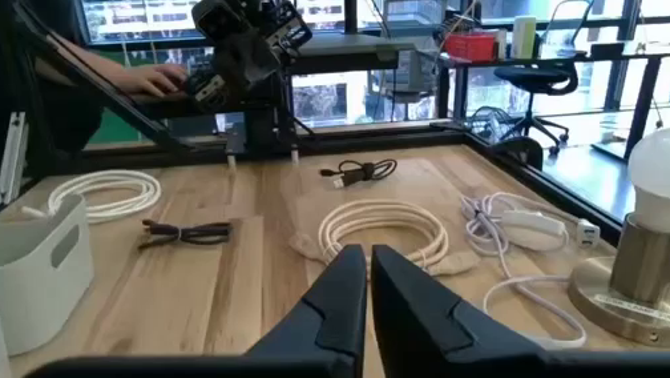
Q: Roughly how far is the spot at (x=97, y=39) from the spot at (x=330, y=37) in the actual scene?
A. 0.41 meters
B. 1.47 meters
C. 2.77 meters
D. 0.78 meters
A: C. 2.77 meters
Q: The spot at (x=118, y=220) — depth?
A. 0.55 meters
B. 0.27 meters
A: A. 0.55 meters
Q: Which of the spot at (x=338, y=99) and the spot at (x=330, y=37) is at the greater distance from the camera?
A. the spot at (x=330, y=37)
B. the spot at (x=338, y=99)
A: B. the spot at (x=338, y=99)
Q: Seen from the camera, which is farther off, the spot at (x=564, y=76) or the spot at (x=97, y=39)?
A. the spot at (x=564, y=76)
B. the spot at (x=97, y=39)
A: B. the spot at (x=97, y=39)
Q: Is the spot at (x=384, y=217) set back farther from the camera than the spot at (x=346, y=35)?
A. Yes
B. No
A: B. No
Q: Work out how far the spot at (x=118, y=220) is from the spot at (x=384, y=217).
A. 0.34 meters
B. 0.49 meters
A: A. 0.34 meters
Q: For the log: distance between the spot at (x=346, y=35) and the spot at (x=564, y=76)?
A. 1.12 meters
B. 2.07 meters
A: B. 2.07 meters
